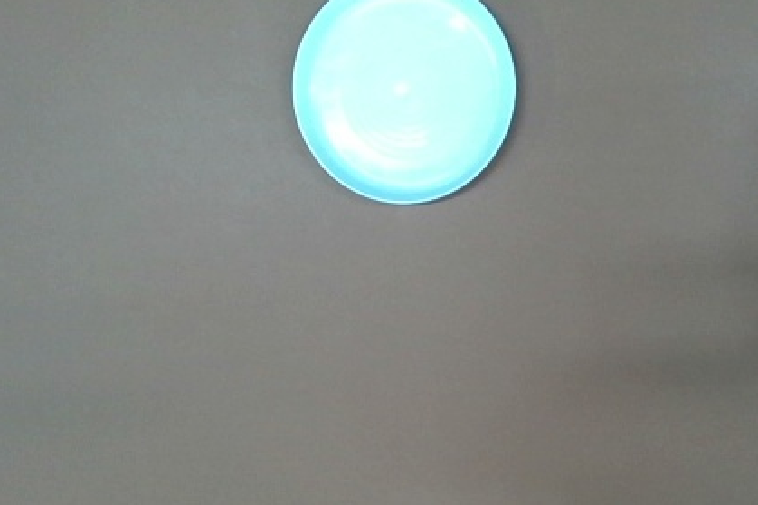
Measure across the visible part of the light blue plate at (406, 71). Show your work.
Physical size ≈ 18.3 cm
Edge pixels: (293, 87), (514, 87)
Size in pixels = 514 - 293 = 221 px
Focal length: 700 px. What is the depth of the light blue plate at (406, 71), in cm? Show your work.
Depth = focal length · physical size / size in pixels = 700 · 18.3 / 221 = 58.0 cm
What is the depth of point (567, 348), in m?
0.620
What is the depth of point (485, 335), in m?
0.623
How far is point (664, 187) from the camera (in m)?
0.590
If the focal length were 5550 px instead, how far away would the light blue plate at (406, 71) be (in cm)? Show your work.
Depth = focal length · physical size / size in pixels = 5550 · 18.3 / 221 = 459.6 cm
